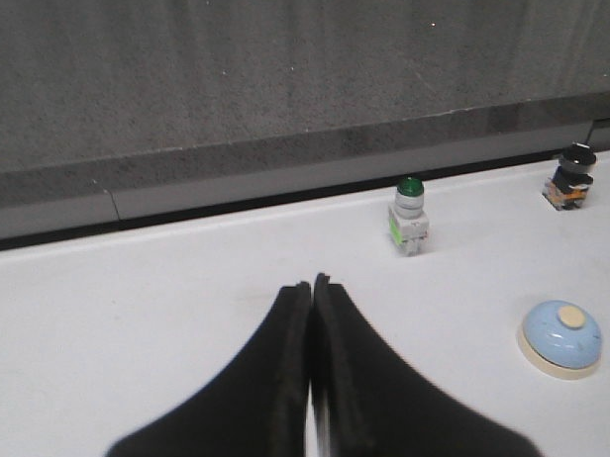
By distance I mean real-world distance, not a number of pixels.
Distance (the spot at pixel (326, 384), the spot at pixel (51, 62)):
0.683 meters
viewer distance to the spot at pixel (457, 330):
0.431 meters
depth to the spot at pixel (369, 214):
0.547 meters
the spot at pixel (482, 244) depth:
0.505 meters
estimated 3D distance, the spot at pixel (457, 330) to the spot at pixel (369, 214):
0.168 meters
